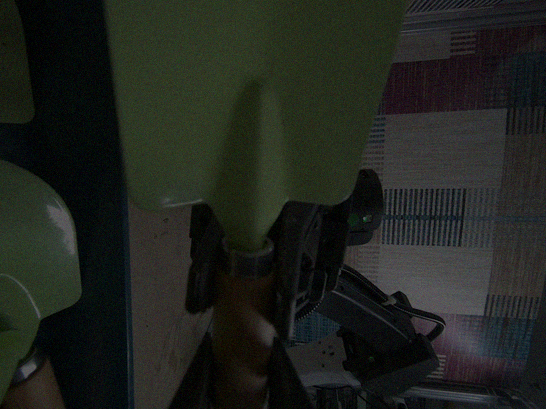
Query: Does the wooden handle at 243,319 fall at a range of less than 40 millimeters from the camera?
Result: nope
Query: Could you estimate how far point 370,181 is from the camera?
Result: 216 millimeters
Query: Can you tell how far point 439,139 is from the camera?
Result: 684 millimeters
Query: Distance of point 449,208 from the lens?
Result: 704 millimeters
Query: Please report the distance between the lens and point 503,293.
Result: 728 millimeters
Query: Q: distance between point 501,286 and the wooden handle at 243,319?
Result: 925 millimeters
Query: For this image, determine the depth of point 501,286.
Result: 725 millimeters
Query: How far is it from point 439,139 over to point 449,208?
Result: 180 millimeters
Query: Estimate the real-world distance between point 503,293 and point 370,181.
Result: 787 millimeters
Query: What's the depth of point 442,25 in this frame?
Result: 648 millimeters
